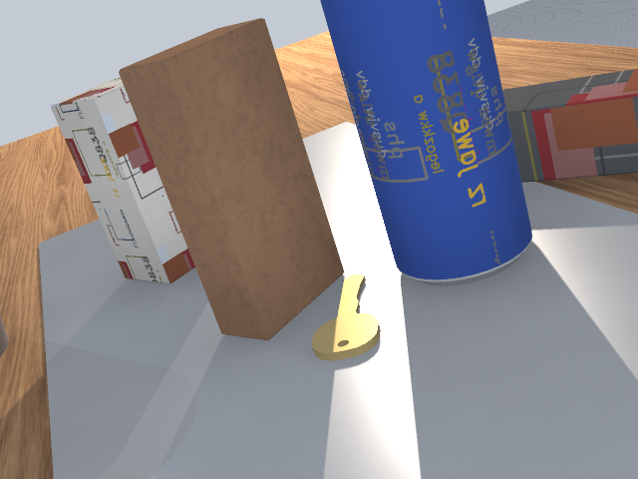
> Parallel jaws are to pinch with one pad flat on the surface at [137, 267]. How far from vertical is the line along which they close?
Approx. 90 deg.
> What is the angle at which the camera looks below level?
Approx. 21 deg.
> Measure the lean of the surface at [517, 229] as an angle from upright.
Approx. 0 deg.
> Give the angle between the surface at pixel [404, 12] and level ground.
Approx. 90 deg.
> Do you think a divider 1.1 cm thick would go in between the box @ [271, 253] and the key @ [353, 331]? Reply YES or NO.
NO.
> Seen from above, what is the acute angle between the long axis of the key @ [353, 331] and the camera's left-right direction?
Approx. 83 deg.
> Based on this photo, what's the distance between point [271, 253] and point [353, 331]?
Approx. 4.4 cm.
